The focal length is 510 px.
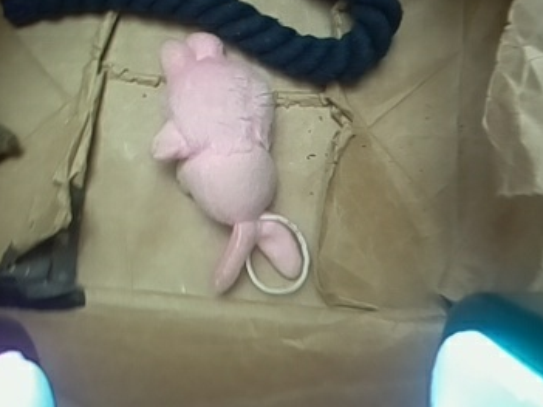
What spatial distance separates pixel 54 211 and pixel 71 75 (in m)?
0.061

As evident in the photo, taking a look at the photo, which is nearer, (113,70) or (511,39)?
(511,39)

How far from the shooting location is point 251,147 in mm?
193

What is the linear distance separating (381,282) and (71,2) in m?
0.176

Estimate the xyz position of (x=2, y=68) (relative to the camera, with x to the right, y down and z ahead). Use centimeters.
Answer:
(-12.0, -6.0, 21.2)

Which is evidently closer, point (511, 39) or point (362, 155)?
point (511, 39)

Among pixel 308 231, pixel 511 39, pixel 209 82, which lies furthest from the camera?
pixel 308 231

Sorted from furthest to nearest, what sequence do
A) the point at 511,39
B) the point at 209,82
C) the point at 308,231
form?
the point at 308,231, the point at 209,82, the point at 511,39

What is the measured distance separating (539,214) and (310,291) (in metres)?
0.110

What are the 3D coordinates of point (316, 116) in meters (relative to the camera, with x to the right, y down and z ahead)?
(0.020, -0.037, 0.222)

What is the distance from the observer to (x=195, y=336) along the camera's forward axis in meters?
0.210

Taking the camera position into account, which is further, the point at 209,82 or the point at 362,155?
the point at 362,155

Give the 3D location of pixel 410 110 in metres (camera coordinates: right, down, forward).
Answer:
(0.060, -0.039, 0.222)

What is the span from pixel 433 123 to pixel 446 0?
0.053 meters

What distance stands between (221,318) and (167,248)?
0.122 ft

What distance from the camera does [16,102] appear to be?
213 millimetres

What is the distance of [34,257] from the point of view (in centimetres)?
20.7

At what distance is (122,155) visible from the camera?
8.55 inches

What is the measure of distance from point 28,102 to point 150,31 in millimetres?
63

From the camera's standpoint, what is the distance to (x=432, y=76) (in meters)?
0.221

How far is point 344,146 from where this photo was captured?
220 millimetres

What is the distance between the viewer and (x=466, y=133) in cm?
22.1

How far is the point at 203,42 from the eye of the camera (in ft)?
0.677
